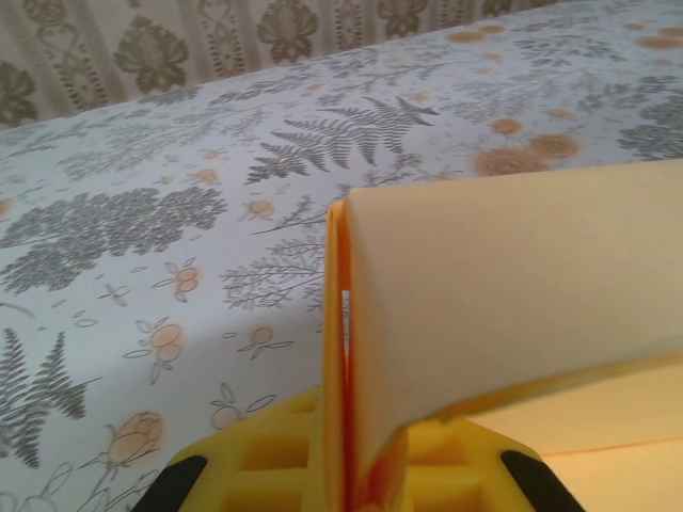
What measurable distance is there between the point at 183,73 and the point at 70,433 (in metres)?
0.381

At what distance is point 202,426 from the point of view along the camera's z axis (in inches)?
5.85

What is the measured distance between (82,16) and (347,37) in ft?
0.863

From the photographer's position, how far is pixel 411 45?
17.38 inches

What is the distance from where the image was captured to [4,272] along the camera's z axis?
21.9 cm

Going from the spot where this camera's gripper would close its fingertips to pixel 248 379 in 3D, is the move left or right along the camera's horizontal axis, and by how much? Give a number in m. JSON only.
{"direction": "left", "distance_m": 0.040}

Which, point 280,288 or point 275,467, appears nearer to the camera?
point 275,467

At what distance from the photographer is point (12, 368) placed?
17.3 cm

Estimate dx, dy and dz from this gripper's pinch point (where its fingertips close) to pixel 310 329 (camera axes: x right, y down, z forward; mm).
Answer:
(-17, -4, 83)

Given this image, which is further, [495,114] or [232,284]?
[495,114]

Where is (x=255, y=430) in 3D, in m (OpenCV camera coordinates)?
(-0.015, 0.030, 0.071)

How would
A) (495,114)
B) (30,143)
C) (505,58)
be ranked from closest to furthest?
1. (495,114)
2. (30,143)
3. (505,58)

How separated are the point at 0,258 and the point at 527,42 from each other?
48.2 cm

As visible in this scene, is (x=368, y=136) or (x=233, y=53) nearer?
(x=368, y=136)

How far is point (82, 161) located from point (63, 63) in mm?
148

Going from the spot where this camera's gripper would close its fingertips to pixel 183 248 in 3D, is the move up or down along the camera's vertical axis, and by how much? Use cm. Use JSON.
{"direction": "up", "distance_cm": 3.9}

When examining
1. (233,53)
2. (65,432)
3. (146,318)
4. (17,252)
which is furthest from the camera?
(233,53)

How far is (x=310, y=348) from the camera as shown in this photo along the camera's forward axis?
170 mm

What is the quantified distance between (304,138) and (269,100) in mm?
82

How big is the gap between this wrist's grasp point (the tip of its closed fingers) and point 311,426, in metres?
0.023

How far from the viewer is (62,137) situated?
0.339 m

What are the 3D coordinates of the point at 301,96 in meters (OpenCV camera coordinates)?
(-0.038, -0.139, 0.361)

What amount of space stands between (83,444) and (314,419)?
0.120 meters

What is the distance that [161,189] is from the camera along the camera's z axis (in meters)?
0.268

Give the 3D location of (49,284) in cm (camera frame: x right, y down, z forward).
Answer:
(-15.0, 1.4, 20.9)

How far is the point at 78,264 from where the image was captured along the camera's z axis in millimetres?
219

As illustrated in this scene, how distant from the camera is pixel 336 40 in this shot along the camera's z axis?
1.548 feet
